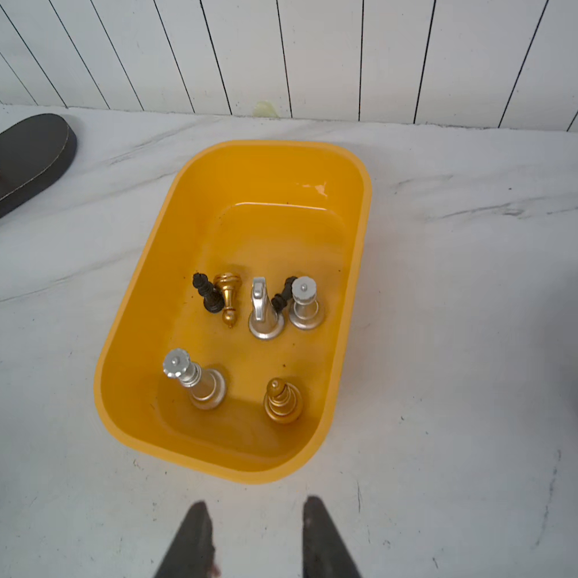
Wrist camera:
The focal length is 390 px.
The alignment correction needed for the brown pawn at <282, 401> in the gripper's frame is 1.8 centimetres right and 8.5 centimetres down.
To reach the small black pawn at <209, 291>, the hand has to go left.
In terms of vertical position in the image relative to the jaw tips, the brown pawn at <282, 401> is further up.
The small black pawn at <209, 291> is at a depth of 32.3 centimetres.
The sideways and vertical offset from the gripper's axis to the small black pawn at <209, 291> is 3.9 centimetres left and 4.9 centimetres down.
